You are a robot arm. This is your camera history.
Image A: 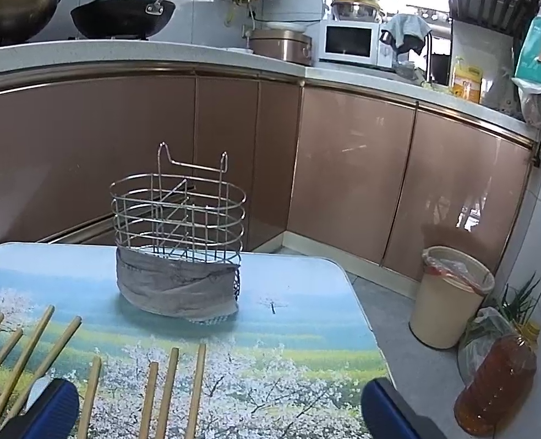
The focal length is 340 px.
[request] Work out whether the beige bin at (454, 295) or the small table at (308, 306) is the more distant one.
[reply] the beige bin
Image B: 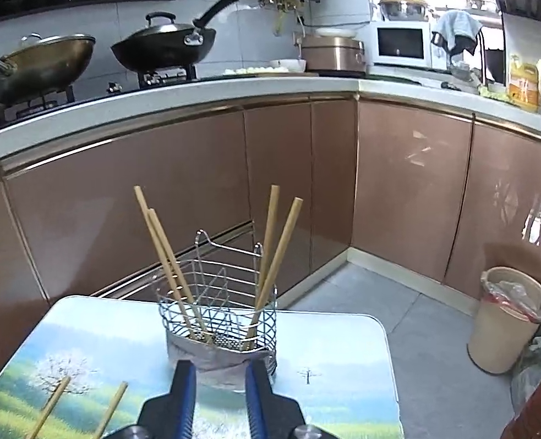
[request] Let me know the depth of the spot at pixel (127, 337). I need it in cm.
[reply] approximately 46.5 centimetres
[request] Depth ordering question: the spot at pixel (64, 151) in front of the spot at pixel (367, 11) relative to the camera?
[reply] yes
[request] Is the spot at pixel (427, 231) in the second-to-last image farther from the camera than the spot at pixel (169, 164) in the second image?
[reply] yes
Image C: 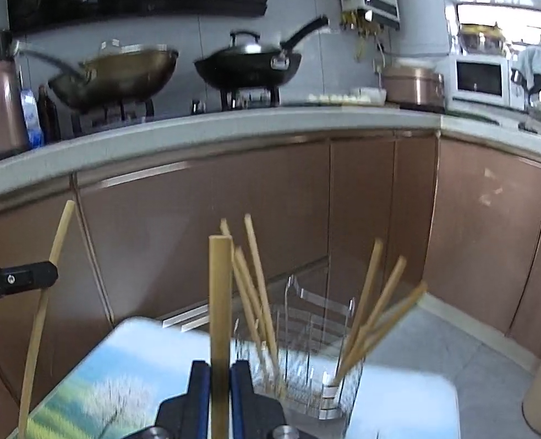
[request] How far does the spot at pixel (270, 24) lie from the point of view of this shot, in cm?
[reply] approximately 122.6 centimetres
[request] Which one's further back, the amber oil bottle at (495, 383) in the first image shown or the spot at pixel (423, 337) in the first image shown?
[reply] the spot at pixel (423, 337) in the first image shown
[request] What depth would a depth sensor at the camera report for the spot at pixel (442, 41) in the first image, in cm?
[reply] approximately 143.5 centimetres
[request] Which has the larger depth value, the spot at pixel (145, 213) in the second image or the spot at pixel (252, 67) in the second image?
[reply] the spot at pixel (252, 67) in the second image
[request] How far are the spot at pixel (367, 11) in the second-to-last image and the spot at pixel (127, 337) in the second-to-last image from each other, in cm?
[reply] approximately 182.7 centimetres
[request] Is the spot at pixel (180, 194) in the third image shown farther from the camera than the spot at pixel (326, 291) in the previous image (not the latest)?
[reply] no
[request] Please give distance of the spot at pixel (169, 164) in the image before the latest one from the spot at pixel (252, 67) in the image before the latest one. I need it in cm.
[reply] approximately 105.6 centimetres
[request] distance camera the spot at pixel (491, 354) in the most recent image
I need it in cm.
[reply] approximately 103.2 centimetres
